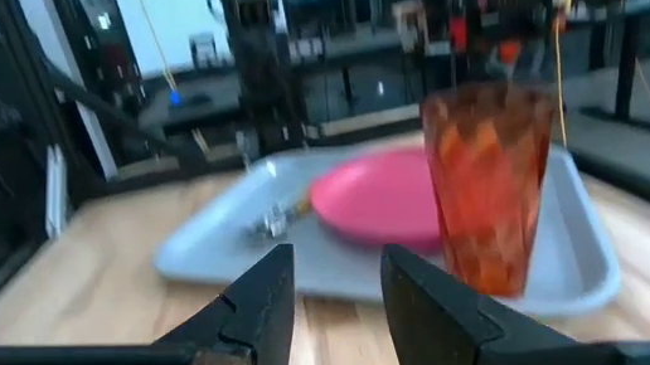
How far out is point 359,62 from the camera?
1103mm

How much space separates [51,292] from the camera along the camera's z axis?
17.96 inches

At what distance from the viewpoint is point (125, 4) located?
2.706 metres

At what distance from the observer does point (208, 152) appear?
0.830m

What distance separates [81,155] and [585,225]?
73.9 cm

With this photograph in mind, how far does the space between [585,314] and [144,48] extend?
10.094 feet

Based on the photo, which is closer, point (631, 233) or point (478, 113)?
point (478, 113)

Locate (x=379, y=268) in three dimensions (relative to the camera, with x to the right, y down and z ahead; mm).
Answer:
(53, 85, 404)

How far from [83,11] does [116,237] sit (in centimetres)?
293.2

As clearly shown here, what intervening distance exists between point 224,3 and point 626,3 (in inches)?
105.91

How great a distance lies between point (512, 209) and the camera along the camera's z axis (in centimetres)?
29.8

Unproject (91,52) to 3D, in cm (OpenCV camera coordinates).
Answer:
(-171.9, -95.9, 290.8)

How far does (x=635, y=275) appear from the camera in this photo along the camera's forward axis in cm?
34.9

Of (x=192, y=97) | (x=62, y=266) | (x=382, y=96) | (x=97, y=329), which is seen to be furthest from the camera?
(x=382, y=96)

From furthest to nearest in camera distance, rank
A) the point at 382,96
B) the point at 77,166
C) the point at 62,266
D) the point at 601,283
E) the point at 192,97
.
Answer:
the point at 382,96
the point at 192,97
the point at 77,166
the point at 62,266
the point at 601,283

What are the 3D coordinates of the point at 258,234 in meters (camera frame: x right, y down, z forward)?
(-0.080, 0.063, 0.490)

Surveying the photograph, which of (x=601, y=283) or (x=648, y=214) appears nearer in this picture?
(x=601, y=283)

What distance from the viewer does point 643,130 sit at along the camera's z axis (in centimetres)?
278.5

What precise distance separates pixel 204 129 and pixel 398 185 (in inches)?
26.48

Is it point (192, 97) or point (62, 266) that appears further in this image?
point (192, 97)

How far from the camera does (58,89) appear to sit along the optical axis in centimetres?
64.7

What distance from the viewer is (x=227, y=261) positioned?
459 mm

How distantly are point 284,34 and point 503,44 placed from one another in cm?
209.0
